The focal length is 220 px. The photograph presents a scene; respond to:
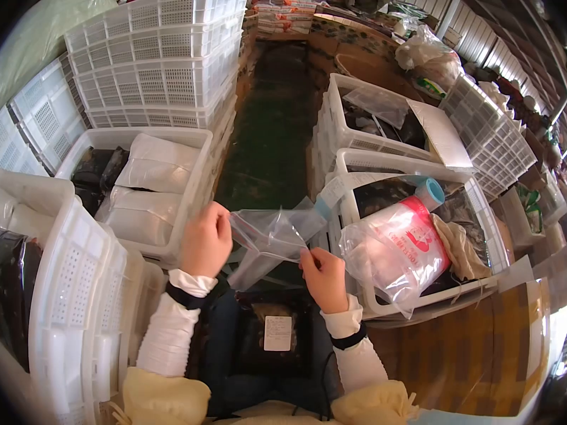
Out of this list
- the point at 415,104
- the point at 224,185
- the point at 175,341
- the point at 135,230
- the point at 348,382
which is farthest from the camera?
the point at 224,185

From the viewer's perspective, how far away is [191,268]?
0.274 meters

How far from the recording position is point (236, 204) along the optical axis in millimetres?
998

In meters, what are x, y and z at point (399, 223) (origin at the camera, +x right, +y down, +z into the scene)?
(0.239, 0.023, 0.407)

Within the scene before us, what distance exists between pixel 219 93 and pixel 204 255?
1.979 feet

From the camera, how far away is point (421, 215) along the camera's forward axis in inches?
18.09

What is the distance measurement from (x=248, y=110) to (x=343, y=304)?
147.5cm

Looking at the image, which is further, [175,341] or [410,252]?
[410,252]

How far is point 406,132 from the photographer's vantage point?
64.7cm

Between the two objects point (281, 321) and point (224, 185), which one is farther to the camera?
point (224, 185)

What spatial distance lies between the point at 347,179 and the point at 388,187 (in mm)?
145

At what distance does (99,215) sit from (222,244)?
22.90 inches

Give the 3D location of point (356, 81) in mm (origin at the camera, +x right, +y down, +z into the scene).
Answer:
(300, -550, 757)

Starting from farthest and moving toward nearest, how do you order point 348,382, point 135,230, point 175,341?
point 135,230
point 348,382
point 175,341

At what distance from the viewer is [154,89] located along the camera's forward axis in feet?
1.659

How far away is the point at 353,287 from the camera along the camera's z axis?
409 millimetres

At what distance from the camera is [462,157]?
24.72 inches

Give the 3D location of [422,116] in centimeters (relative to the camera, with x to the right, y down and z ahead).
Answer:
(51.1, -35.8, 63.1)

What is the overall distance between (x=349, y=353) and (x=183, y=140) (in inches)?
27.20

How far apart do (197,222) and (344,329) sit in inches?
10.42

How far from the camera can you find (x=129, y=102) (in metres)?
0.529

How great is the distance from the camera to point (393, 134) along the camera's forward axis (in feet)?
2.118

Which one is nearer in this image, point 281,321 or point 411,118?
point 281,321
